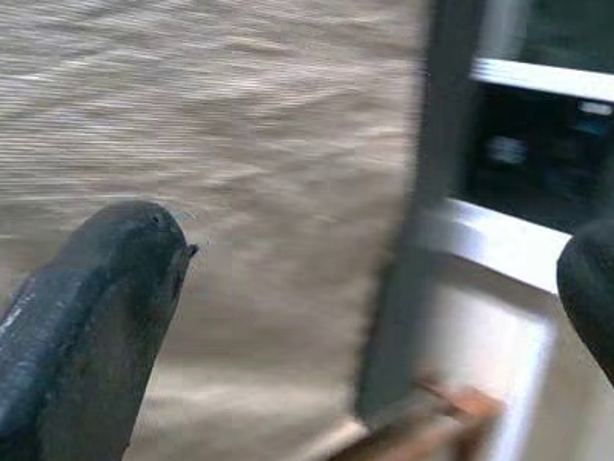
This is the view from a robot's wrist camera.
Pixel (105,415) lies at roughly 0.076 meters from the camera.
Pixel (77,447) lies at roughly 0.068 meters from the camera.
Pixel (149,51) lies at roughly 0.260 meters from the camera.
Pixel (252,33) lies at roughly 0.292 meters from the camera.
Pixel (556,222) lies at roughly 0.626 meters from the camera.
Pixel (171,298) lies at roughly 0.102 meters from the camera.
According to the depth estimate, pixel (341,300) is 0.403 meters from the camera.
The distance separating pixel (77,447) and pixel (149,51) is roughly 0.219 meters.
